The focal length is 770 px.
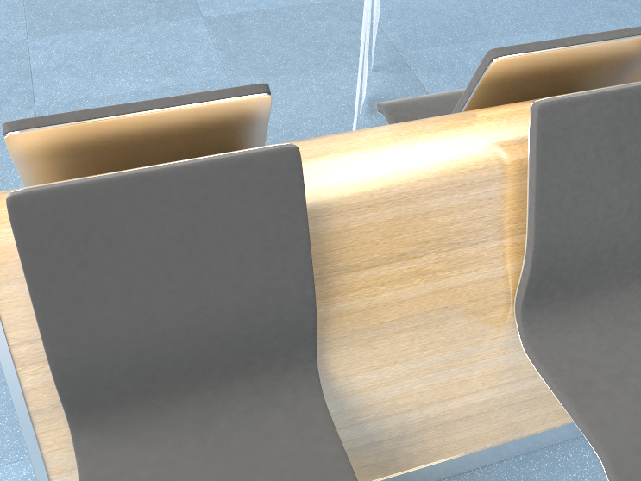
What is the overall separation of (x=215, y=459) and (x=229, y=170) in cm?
56

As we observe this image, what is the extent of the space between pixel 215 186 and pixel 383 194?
35cm

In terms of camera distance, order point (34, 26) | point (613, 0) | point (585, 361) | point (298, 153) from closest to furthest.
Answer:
1. point (298, 153)
2. point (585, 361)
3. point (34, 26)
4. point (613, 0)

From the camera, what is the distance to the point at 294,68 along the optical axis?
10.2 ft

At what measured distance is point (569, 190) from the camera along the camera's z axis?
60.9 inches

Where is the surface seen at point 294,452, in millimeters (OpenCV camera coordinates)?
(-49, 409, 1481)

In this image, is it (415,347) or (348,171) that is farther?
(415,347)

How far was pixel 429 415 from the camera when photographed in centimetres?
178

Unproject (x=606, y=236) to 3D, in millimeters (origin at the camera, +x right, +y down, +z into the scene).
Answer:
(613, -8, 1624)

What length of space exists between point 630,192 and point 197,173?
0.91 m

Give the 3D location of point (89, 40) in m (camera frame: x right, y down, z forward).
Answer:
(-0.97, -0.84, 3.21)

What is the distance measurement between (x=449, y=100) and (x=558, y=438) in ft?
3.31

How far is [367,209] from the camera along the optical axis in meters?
1.50

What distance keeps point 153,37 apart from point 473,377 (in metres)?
2.16

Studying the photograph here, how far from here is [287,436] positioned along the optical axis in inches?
59.5

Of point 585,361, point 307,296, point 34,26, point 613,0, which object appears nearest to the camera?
point 307,296

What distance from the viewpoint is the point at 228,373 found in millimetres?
1509

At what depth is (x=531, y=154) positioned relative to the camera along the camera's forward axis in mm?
1508

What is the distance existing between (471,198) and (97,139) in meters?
0.75

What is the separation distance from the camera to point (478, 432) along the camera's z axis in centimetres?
185

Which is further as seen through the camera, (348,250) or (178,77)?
(178,77)

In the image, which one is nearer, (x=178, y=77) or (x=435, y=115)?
(x=435, y=115)

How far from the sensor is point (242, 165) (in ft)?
4.33
